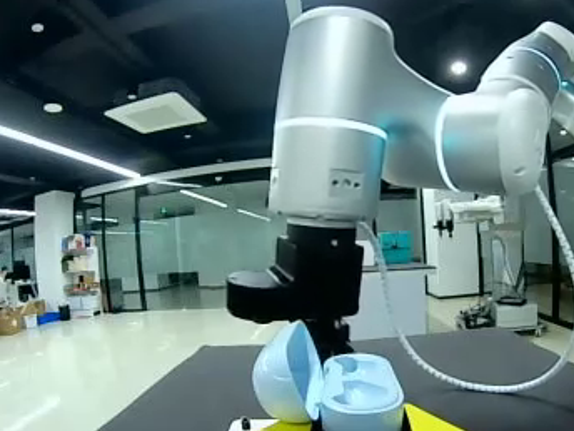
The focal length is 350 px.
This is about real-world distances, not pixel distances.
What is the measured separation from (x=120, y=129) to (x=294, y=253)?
14.011ft

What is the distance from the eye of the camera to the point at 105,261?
5.237 m

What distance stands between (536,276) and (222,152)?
170.33 inches

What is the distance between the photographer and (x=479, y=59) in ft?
8.553

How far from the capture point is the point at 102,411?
67.99 inches

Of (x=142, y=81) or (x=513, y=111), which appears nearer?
(x=513, y=111)

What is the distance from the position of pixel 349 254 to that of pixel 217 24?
2.637 meters

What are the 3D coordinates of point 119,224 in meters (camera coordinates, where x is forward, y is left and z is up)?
(5.322, 2.773, -0.039)

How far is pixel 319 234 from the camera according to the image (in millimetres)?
285

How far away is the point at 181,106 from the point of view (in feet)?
10.631

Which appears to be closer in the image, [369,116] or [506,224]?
[369,116]

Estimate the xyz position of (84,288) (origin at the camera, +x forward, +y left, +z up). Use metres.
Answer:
(4.676, 3.171, -0.915)

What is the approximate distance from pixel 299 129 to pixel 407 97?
102 millimetres

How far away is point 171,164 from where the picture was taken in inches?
204.49

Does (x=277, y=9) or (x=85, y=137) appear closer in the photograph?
(x=277, y=9)

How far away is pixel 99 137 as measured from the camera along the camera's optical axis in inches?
155.08

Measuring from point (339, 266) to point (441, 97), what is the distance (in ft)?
0.621

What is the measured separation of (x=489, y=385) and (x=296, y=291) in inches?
12.97

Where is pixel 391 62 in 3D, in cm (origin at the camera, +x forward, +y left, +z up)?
(27.6, -8.2, 13.6)

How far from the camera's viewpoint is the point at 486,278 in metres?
3.756

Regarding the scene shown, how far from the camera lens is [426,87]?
0.982 feet

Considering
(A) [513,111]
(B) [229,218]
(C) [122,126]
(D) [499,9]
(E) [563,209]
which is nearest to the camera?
(A) [513,111]

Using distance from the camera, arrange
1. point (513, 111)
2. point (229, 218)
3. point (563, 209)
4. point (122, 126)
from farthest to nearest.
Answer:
1. point (229, 218)
2. point (122, 126)
3. point (563, 209)
4. point (513, 111)
